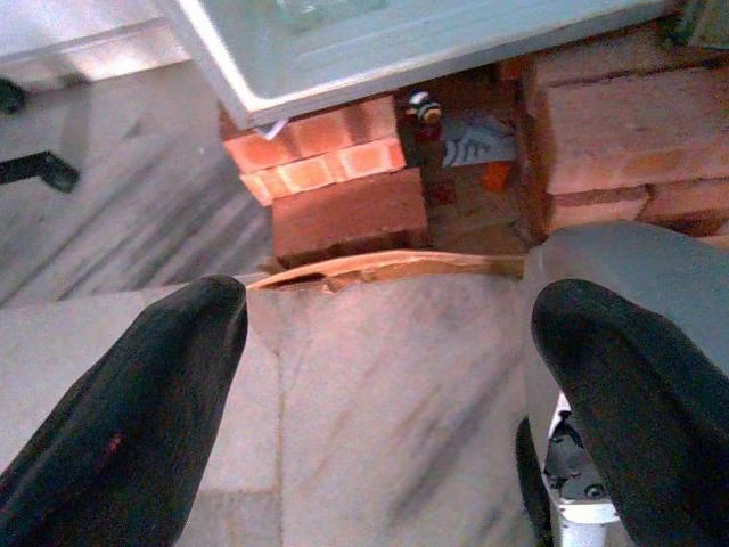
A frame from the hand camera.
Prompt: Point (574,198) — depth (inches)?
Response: Somewhere near 18.5 inches.

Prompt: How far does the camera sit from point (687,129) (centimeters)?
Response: Point (687,129) sits about 40.6 centimeters away.

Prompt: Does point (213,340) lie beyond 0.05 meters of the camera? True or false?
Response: true

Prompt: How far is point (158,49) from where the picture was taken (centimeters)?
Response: 89.8 centimeters, roughly.

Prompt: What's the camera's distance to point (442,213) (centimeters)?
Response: Around 63.6 centimeters.

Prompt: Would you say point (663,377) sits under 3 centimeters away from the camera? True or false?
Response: false

